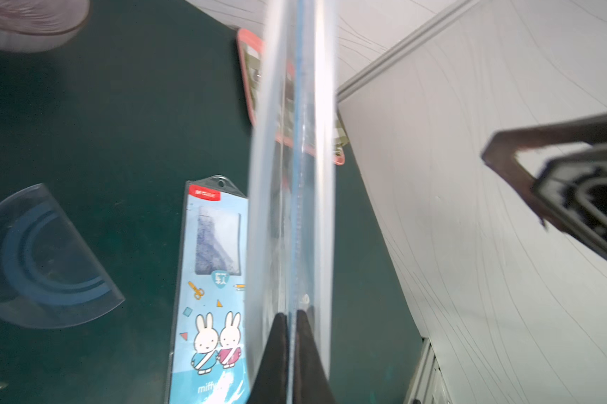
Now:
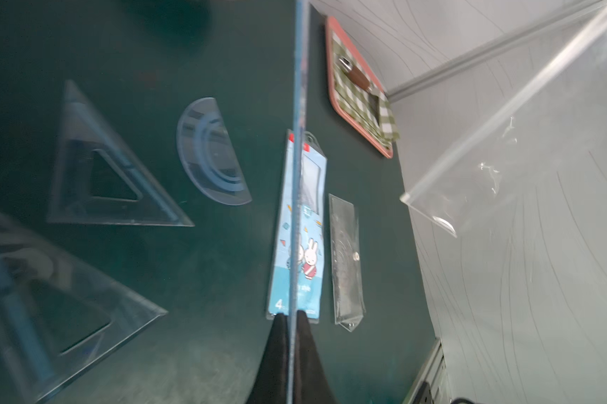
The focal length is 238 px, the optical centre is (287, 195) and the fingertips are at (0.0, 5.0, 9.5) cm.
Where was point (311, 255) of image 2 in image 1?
[230, 334]
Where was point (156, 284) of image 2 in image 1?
out of view
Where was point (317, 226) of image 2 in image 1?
[238, 291]
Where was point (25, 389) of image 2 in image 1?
out of view
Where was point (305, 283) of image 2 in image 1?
[224, 376]
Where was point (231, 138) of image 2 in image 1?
[79, 228]
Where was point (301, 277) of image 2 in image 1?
[215, 371]
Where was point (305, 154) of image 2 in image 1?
[214, 204]
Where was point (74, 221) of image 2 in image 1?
out of view
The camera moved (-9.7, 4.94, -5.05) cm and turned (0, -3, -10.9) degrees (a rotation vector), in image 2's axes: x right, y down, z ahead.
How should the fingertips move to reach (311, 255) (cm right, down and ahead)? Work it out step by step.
In image 1: (230, 334)
Lens distortion: small
Without the rotation = (230, 334) rotated by (0, 3, 10.9) degrees = (218, 320)
Parallax in x = 218 - 311 = -93 px
Pixels from centre = 218 - 287 = -69 px
Depth = (focal length × move right - pixels from centre × move ahead) / parallax = (238 × (-9.7) - (-69) × (-5.05)) / (-93) = (-2308.6 - 348.45) / (-93) = -2657.05 / (-93) = 28.6 cm
Right of the camera ≈ 2.9 cm
Down from the camera ≈ 6.8 cm
From the fingertips = (right, down, depth) - fingertips = (2.9, 6.8, 28.6) - (0.0, 5.0, 9.5) = (2.9, 1.8, 19.1) cm
Between the fingers? no
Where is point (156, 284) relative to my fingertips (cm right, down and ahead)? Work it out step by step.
In image 1: out of view, so can't triangulate
Estimated depth ≈ 17.0 cm
Right of the camera ≈ -9.4 cm
Down from the camera ≈ 6.0 cm
From the fingertips = (right, down, depth) - fingertips = (-9.4, 6.0, 17.0) - (0.0, 5.0, 9.5) = (-9.4, 1.0, 7.5) cm
Between the fingers? no
